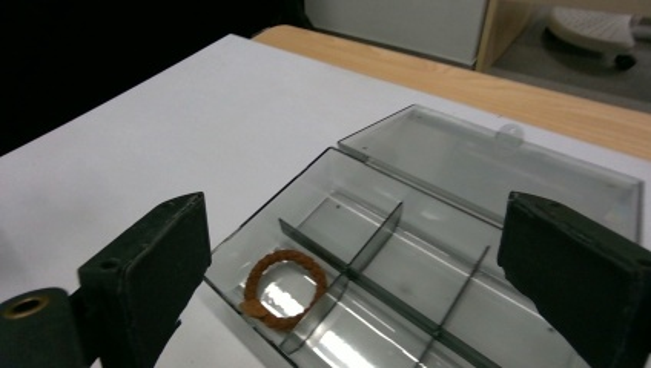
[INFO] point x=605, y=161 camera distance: 26 centimeters
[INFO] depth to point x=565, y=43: 150 centimeters
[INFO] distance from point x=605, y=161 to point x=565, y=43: 164 centimeters
